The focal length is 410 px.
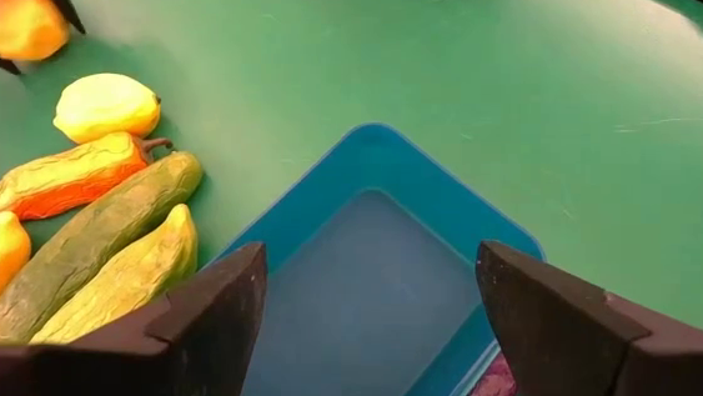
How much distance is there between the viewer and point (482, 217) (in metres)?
0.229

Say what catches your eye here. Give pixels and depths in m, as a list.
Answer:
- blue basket (366,275): 0.271 m

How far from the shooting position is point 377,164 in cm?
27.0

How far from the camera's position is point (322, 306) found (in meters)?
0.263

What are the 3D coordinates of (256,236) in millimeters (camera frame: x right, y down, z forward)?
(-52, 21, 221)

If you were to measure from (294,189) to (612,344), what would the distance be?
17.5cm

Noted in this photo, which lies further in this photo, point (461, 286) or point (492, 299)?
point (461, 286)

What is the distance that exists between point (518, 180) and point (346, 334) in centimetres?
16.7

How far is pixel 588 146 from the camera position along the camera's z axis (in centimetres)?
31.2

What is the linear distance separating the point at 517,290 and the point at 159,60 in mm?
364

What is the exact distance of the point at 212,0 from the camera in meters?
0.377

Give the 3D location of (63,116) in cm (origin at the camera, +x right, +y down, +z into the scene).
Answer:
(-21.0, -5.9, 28.5)

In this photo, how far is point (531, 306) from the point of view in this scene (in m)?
0.084

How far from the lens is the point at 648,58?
0.342 m

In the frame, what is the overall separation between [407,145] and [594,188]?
15.9 cm

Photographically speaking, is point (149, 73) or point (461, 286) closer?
point (461, 286)

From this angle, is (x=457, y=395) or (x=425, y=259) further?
(x=425, y=259)

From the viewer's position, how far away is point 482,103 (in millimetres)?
328
